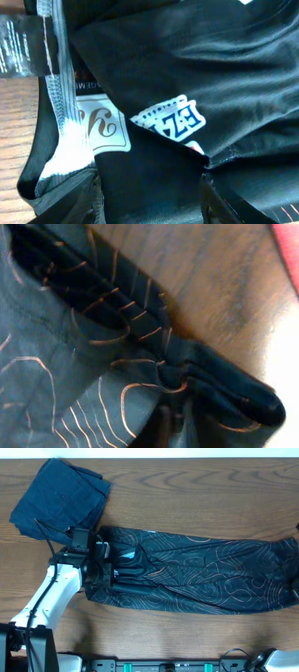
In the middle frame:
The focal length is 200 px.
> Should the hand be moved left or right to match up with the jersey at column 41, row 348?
left
